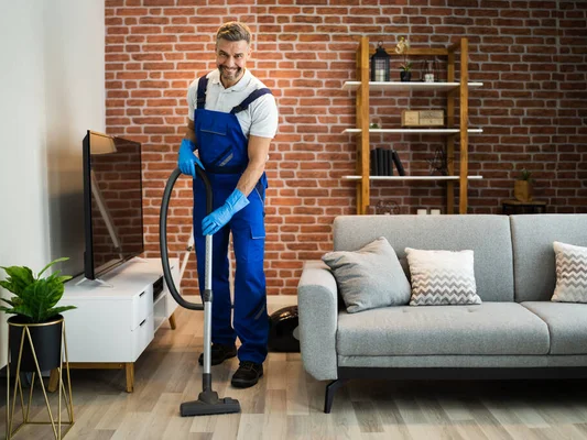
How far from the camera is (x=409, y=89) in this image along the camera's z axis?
16.4 feet

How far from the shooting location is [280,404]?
2.96 meters

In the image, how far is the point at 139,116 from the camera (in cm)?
500

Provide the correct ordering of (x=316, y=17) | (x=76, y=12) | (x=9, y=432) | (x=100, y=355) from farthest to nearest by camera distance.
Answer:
(x=316, y=17) > (x=76, y=12) > (x=100, y=355) > (x=9, y=432)

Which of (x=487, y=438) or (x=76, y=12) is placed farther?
(x=76, y=12)

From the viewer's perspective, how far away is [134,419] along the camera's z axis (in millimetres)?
2770

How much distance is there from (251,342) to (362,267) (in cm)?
70

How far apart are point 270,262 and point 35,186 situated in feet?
7.12

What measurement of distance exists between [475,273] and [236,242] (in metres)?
1.23

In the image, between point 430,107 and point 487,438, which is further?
point 430,107

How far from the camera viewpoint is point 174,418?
9.15 feet

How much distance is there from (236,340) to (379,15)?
2.64 m

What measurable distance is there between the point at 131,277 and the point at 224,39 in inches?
52.8

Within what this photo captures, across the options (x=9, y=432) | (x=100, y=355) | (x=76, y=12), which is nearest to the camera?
(x=9, y=432)

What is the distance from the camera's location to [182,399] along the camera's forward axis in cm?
302

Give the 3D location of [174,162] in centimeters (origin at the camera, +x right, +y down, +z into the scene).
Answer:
(-89, -43, 502)

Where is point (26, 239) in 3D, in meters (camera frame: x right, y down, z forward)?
(-1.25, 0.09, 3.14)

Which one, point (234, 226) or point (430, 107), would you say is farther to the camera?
point (430, 107)

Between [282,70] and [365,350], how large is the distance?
2.76m

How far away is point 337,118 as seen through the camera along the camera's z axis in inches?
198

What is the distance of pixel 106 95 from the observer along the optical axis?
4986 millimetres

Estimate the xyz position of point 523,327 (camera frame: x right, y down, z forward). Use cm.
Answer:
(97, 45, 283)

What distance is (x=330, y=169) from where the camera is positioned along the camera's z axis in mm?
5066
